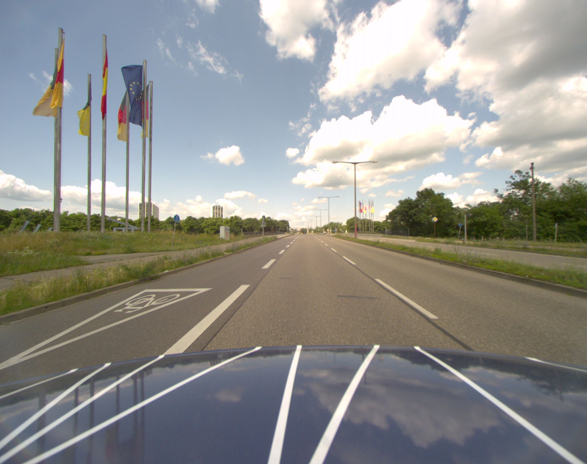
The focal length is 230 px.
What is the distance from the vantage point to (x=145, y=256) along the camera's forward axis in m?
14.9

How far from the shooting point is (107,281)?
6952mm

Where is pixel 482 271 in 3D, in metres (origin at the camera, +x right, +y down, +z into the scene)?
(6.03, 1.26, 7.11)

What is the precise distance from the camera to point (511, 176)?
43.9 meters

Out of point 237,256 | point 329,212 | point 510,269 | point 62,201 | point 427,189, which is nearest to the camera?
point 510,269

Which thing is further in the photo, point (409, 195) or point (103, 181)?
point (409, 195)

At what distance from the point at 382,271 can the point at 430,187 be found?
45.2 metres

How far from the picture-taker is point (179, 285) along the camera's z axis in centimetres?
763

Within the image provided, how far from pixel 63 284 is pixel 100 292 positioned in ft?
3.48

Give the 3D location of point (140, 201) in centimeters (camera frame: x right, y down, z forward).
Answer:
(-1628, -323, 2495)

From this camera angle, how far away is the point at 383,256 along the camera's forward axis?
500 inches

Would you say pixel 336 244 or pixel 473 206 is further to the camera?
pixel 473 206

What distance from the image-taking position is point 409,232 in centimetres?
5040

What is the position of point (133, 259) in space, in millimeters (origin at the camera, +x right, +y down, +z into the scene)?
(-9329, 1597, 13637)

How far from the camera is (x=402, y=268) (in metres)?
8.97

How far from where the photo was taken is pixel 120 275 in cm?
758

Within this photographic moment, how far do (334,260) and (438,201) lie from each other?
36.8 meters

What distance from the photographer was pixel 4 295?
6424mm

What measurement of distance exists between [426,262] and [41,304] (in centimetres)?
1280

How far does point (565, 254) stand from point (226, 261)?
63.8ft

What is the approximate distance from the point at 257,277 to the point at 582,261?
15.9 m

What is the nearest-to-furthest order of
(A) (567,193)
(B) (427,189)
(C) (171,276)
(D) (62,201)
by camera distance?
(C) (171,276) → (D) (62,201) → (A) (567,193) → (B) (427,189)

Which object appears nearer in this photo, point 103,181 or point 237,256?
point 237,256
